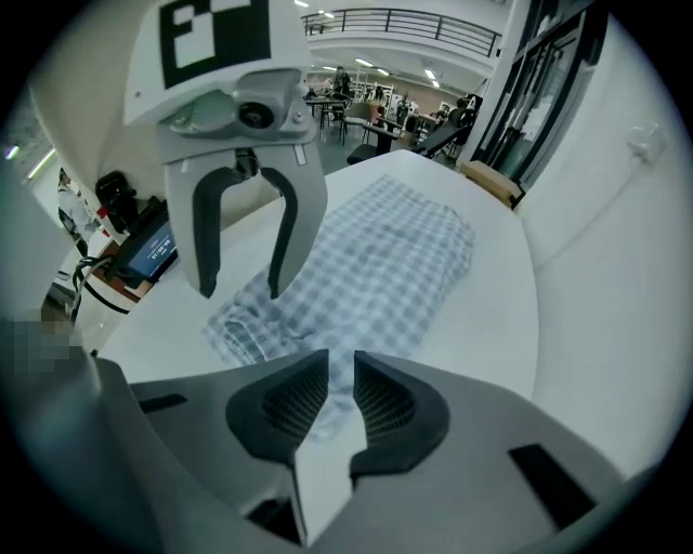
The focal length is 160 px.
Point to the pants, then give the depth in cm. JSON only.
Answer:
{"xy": [389, 260], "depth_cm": 23.3}

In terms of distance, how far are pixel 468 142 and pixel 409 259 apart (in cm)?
425.1

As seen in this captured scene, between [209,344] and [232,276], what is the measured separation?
0.093 metres

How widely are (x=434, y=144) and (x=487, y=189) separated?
0.622m

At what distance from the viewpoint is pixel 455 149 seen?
2.711 metres

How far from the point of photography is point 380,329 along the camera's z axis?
17.9 centimetres

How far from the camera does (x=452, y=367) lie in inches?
6.62

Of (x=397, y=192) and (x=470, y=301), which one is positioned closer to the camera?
(x=470, y=301)

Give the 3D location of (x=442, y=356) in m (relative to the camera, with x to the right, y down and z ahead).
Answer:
(0.124, 0.105, 0.175)

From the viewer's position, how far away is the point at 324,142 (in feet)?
8.458

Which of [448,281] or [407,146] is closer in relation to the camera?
[448,281]

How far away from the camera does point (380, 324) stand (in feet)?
0.598

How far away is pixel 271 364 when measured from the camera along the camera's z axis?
0.263 feet

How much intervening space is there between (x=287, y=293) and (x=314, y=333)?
59mm

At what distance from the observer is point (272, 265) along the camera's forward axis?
0.381 ft

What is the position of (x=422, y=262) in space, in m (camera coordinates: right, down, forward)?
(0.126, -0.018, 0.245)

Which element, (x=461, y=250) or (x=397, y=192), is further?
(x=397, y=192)

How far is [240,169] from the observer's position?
0.082 m
